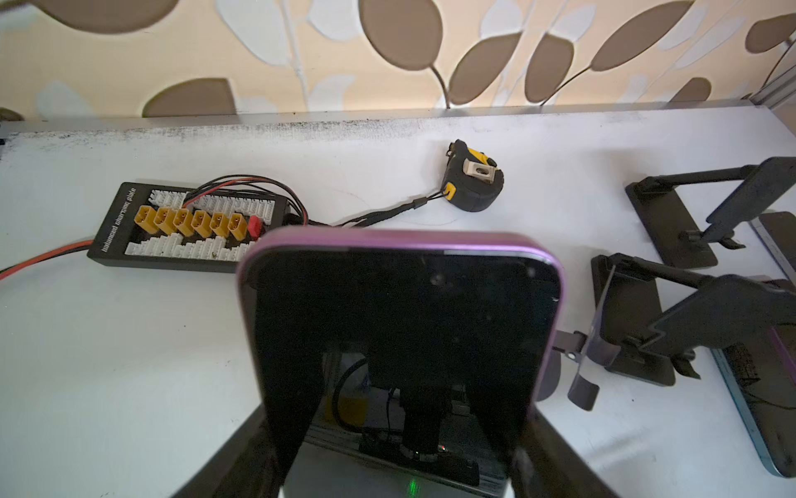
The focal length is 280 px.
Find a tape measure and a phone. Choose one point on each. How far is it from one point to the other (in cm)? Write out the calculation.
Tape measure: pixel (474, 177), depth ≈ 29.0 cm
Phone: pixel (446, 301), depth ≈ 6.2 cm
Difference in the image plane ≈ 10.6 cm
Depth difference = 29.0 − 6.2 = 22.8 cm
Straight-line distance = √(difference in the image plane² + depth difference²) = √(10.6² + 22.8²) = 25.1 cm
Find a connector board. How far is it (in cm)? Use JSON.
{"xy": [153, 234], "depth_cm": 23.2}
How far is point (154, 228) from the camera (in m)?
0.230
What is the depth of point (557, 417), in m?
0.238
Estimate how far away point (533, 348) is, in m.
0.066
